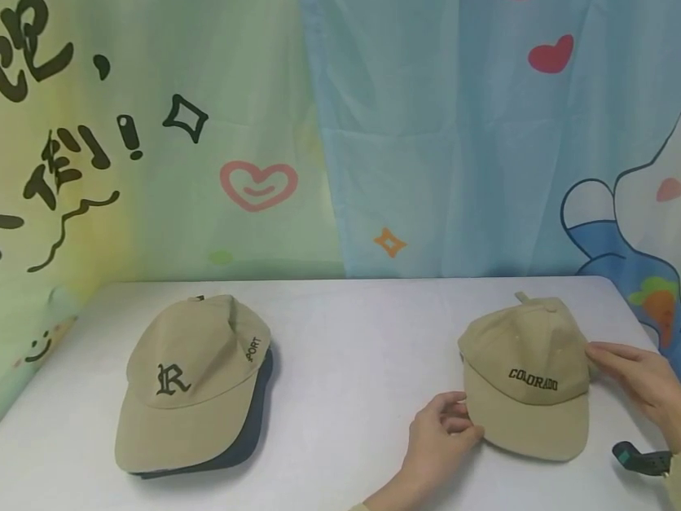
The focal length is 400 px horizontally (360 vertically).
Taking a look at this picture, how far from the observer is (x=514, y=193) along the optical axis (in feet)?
2.112

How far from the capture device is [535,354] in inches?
20.21

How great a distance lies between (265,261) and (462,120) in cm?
46.1

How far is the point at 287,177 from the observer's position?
67.3 cm

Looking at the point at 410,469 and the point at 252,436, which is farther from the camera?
the point at 252,436

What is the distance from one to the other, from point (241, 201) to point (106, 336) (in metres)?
0.351

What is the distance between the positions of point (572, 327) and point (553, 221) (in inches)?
9.58

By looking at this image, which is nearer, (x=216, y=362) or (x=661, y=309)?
(x=216, y=362)

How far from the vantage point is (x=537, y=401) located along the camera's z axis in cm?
53.6

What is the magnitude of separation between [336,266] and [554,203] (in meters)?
0.414

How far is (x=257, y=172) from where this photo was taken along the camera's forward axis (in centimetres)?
65.6

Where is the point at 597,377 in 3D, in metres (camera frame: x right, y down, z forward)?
(0.375, 0.199, 0.555)

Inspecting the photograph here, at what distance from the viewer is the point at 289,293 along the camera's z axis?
0.776 m

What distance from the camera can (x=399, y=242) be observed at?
2.353ft

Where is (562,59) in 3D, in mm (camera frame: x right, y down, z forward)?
(291, -287, 498)

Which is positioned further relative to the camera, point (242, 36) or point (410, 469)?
point (242, 36)

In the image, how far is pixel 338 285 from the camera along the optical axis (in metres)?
0.783

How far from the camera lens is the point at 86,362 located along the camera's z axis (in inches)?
27.53

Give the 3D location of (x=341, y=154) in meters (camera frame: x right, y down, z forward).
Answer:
(0.002, -0.173, 0.620)

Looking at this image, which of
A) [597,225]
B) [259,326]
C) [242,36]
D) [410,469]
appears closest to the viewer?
[410,469]

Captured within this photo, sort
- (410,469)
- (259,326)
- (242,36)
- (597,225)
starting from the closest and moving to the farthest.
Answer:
(410,469) < (242,36) < (259,326) < (597,225)

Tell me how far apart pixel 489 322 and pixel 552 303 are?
0.093 metres

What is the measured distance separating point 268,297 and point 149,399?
0.929 feet
